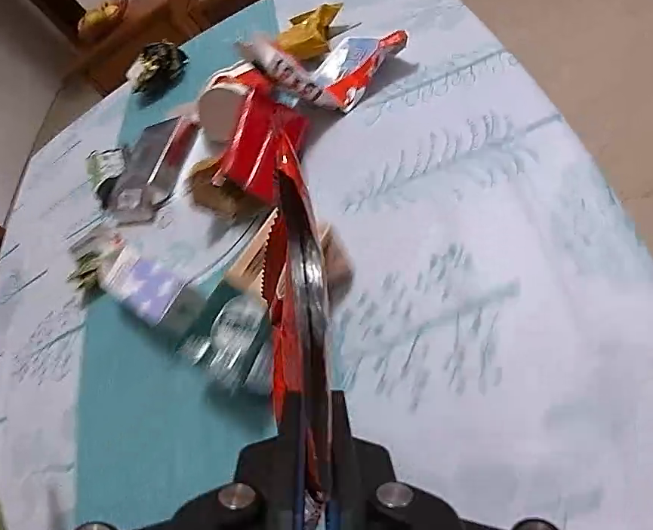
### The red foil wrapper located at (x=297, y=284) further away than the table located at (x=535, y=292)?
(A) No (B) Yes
A

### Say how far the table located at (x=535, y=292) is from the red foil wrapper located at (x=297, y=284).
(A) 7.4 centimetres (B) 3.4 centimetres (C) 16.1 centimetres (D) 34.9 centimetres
C

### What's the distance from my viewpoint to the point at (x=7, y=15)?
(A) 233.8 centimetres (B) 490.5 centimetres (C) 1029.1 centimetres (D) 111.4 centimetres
A

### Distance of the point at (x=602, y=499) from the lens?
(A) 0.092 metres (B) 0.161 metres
B

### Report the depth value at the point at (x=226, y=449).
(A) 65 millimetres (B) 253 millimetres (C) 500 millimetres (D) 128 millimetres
B

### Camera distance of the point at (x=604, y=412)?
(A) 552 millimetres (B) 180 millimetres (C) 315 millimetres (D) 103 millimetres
B

